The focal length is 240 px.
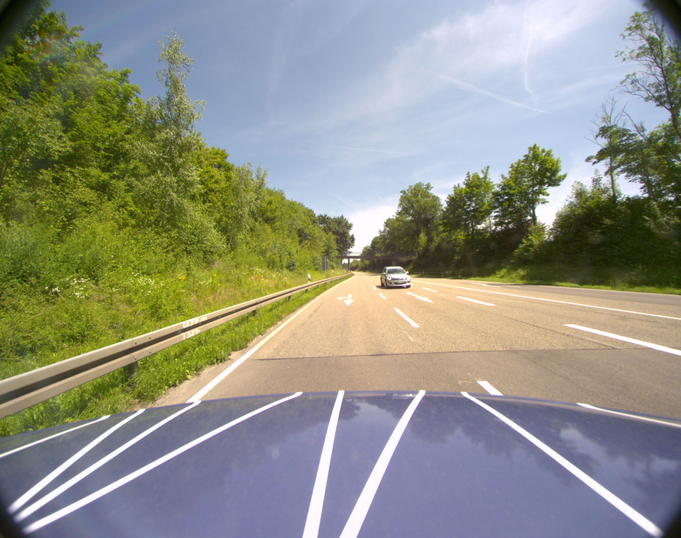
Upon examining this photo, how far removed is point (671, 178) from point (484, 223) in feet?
69.2

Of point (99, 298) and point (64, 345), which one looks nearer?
point (64, 345)

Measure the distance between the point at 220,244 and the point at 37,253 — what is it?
10.2 metres

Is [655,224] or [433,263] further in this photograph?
[433,263]

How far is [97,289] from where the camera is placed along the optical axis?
276 inches

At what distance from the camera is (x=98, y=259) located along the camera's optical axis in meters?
7.53

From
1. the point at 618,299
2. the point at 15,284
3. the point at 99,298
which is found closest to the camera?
the point at 15,284

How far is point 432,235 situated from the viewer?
51608 millimetres

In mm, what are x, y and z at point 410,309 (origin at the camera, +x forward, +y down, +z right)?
(9479, 1487, 2708)

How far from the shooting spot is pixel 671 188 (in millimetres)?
15155

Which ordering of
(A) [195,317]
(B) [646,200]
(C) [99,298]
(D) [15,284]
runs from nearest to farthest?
(D) [15,284]
(C) [99,298]
(A) [195,317]
(B) [646,200]

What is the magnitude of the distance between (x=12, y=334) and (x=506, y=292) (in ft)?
59.8

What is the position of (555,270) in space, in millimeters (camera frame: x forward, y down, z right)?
(21236, -61, 18953)

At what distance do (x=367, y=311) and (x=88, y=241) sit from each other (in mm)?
9804

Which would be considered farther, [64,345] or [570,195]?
[570,195]

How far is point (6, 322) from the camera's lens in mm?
4705

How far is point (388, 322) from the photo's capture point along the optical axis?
739 cm

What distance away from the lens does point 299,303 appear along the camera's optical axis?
37.5 feet

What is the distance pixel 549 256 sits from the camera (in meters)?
23.2

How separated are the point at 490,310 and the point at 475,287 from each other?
10.2 meters

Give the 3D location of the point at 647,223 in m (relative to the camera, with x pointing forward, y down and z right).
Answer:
(15.52, -3.09, 19.85)

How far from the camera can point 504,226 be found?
30526 millimetres

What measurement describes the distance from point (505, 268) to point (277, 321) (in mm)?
29863
